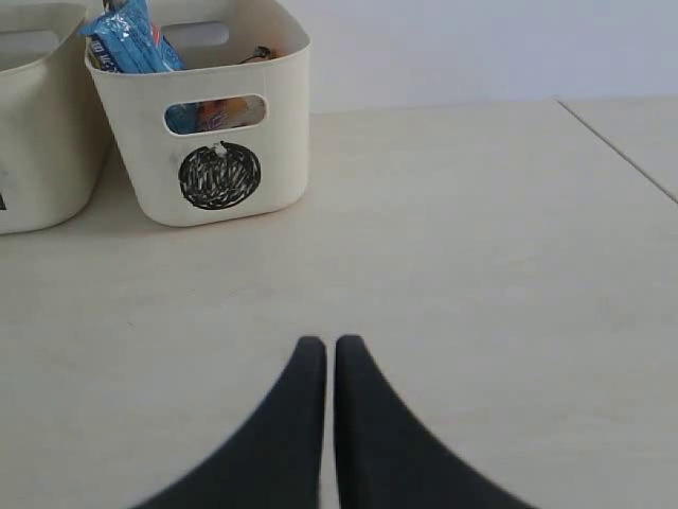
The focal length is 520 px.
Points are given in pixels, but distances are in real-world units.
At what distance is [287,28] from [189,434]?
373 mm

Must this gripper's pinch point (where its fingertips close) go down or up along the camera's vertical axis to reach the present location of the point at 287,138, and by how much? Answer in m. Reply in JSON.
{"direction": "up", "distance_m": 0.111}

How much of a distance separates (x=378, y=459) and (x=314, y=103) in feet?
2.03

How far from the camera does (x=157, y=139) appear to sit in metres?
0.40

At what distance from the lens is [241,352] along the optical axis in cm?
35.2

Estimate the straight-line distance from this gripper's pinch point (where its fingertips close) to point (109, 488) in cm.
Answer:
22.5

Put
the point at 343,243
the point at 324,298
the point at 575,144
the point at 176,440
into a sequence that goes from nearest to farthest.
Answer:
the point at 176,440 → the point at 324,298 → the point at 343,243 → the point at 575,144

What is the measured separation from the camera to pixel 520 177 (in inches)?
20.83

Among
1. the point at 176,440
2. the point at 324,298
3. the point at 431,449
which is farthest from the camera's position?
the point at 324,298

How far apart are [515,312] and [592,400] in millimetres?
78

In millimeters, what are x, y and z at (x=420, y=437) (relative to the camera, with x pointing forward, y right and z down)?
(77, 12, 30)

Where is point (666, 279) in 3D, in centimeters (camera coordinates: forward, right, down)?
(40.2, 25.1, 3.6)

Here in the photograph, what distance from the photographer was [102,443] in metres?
0.30

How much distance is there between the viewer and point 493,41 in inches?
24.76

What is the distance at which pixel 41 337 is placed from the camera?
36.7 centimetres

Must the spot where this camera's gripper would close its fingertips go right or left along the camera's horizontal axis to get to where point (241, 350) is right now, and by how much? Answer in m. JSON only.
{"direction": "left", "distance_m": 0.064}

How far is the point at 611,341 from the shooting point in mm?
353

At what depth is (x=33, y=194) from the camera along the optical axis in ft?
1.45

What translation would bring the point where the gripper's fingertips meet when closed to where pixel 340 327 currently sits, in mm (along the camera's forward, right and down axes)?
(248, 3, 35)

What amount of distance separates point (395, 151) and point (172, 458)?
393 millimetres

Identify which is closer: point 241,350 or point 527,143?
point 241,350

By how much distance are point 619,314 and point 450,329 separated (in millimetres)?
121

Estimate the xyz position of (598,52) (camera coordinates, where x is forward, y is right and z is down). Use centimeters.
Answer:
(64.8, 32.1, -22.1)

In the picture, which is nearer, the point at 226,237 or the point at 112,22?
the point at 112,22

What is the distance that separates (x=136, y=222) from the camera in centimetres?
47.8

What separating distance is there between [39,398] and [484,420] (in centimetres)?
27.1

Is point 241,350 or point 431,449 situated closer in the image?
point 431,449
